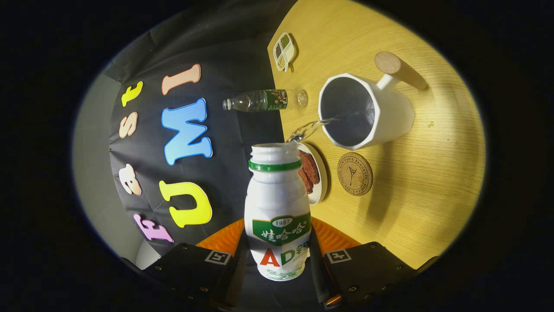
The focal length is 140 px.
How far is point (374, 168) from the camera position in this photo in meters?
0.20

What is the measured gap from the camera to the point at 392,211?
6.51 inches

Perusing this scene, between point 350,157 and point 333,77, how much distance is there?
0.18 meters

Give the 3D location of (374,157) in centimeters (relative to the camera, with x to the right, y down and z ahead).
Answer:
(15.1, -0.8, 19.7)

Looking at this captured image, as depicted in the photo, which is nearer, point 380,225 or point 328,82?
point 328,82

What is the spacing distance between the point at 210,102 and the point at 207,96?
0.134 ft

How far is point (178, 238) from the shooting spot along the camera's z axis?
1.954 ft

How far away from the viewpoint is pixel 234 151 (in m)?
0.64

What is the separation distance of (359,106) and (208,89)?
0.74 metres

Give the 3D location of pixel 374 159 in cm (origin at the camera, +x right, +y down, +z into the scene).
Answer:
(15.2, -0.4, 19.8)

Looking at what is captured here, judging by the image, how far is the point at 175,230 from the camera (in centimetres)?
59.4

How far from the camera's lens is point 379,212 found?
0.637 feet

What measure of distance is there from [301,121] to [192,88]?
64.8 centimetres

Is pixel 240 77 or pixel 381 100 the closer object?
pixel 381 100

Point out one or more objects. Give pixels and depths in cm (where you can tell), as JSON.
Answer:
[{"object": "wooden handle", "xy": [400, 69]}, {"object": "tabletop", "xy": [433, 181]}, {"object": "clear stream", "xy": [310, 129]}, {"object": "cup", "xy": [363, 111], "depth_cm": 15.3}, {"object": "bottle", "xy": [277, 208], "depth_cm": 9.2}, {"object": "round cork coaster", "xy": [355, 173], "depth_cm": 24.0}]

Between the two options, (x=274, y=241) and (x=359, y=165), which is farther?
(x=359, y=165)

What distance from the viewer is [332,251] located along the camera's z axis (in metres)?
0.07

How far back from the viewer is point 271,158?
92 millimetres
